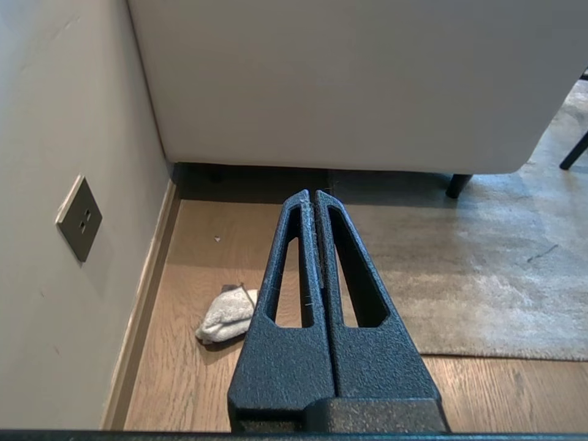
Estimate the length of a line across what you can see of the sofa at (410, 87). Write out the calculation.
Physical span ~ 82.6 cm
Opposite edges: (148, 87), (571, 87)
Span in pixels = 571 - 148 = 423 px
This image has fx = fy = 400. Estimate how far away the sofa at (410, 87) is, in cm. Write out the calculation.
Depth = focal length * physical span / span in pixels = 400 * 82.6 / 423 = 78.1 cm
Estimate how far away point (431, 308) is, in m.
0.866
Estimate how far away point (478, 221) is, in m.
1.036
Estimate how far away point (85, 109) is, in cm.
53.5
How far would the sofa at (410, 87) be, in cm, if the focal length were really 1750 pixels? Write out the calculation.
Depth = focal length * physical span / span in pixels = 1750 * 82.6 / 423 = 341.7 cm
